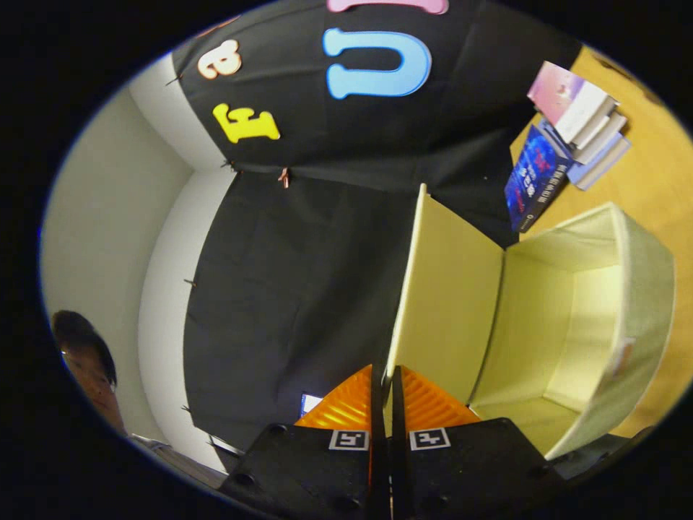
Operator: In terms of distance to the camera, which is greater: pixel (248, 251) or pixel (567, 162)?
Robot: Pixel (248, 251) lies farther out.
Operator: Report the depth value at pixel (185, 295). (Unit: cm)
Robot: I'd say 112.3 cm.
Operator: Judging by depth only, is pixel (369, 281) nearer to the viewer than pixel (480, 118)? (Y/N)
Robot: N.
